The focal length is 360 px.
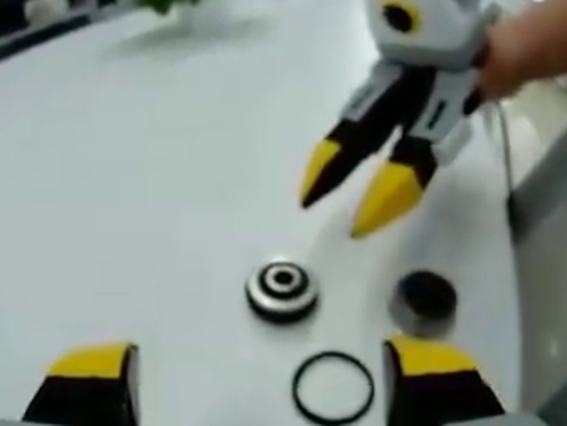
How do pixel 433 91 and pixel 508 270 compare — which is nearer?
pixel 433 91

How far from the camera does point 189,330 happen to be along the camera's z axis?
202mm

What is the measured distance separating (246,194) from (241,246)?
6.1 centimetres

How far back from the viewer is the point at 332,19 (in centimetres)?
92.4

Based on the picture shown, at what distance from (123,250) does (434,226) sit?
24.6 centimetres

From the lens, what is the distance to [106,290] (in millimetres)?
219

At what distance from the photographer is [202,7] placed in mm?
697

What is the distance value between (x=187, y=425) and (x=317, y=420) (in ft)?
0.217

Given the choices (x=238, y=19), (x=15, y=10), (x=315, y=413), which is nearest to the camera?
(x=315, y=413)

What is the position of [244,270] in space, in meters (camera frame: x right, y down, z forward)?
(-0.026, 0.039, 0.241)

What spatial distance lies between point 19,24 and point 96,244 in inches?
88.66

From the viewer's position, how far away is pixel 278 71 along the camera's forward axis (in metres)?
0.543

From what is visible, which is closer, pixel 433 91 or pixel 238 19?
pixel 433 91

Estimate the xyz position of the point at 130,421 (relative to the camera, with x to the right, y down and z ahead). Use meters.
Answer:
(-0.040, 0.059, 0.080)

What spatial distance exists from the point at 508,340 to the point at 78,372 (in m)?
0.240

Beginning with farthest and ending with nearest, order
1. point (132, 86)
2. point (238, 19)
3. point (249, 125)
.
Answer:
point (238, 19)
point (132, 86)
point (249, 125)

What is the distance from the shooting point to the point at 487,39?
8.29 inches

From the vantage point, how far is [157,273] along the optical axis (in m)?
0.233

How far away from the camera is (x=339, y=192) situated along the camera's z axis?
308 mm

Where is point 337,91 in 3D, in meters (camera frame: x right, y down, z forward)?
(0.079, -0.170, 0.484)

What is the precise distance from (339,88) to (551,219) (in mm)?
341

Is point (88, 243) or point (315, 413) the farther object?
point (88, 243)

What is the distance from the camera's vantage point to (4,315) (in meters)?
0.188
